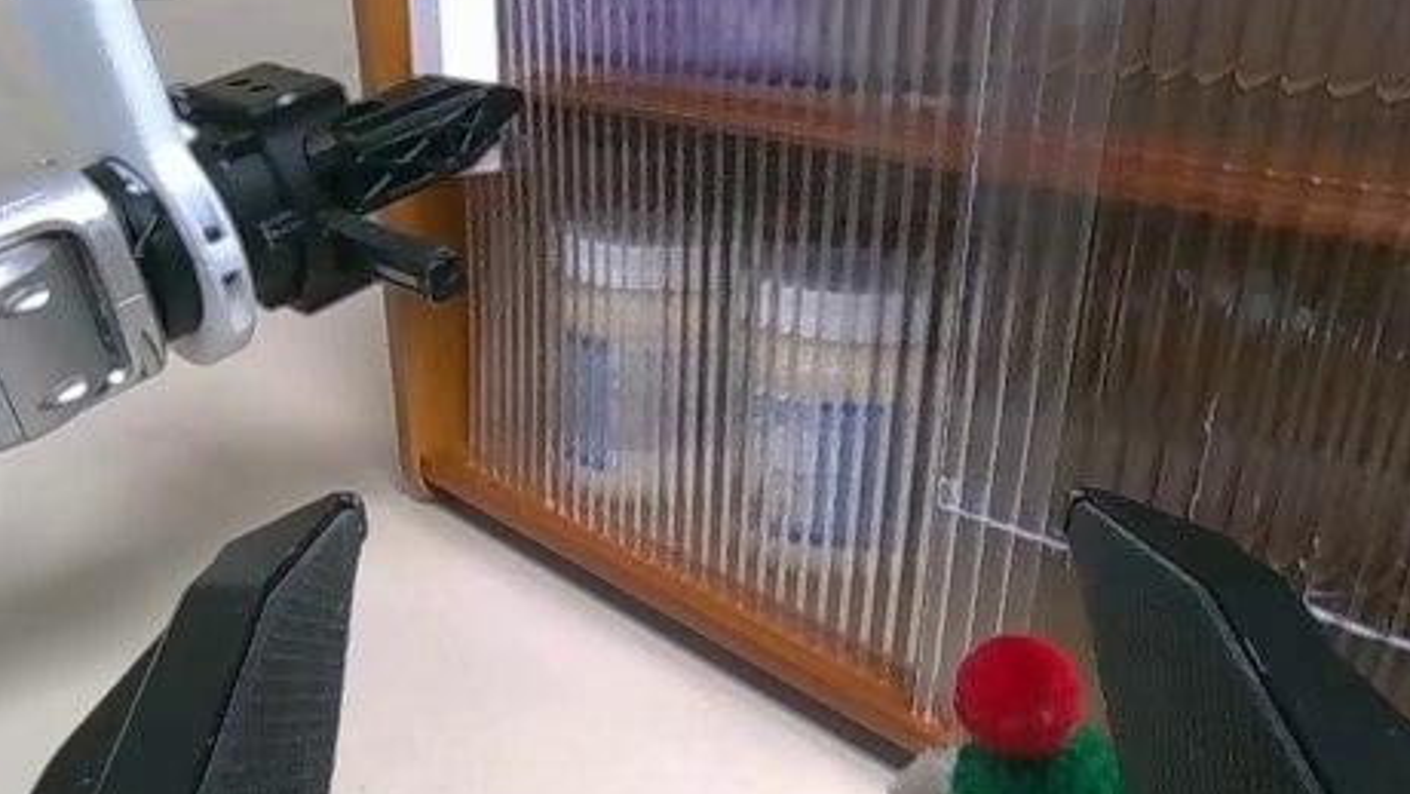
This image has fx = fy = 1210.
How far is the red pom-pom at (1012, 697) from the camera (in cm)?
13.4
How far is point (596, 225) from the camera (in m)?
0.35
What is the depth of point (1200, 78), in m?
0.21
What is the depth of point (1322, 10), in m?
0.20
